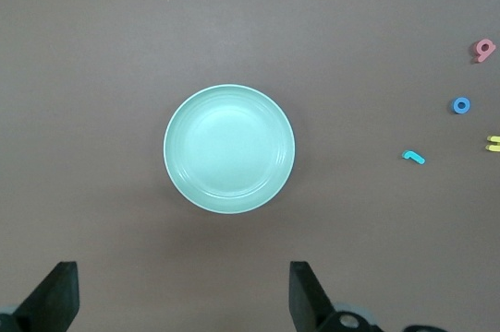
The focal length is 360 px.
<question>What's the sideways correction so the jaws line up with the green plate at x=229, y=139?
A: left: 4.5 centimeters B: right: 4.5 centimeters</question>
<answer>B</answer>
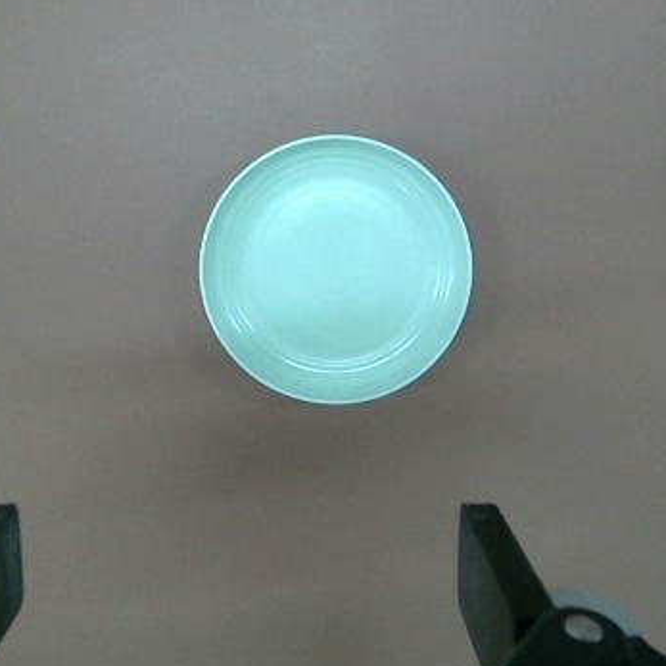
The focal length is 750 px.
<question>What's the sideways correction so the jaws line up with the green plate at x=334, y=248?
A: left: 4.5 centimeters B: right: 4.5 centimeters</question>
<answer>B</answer>
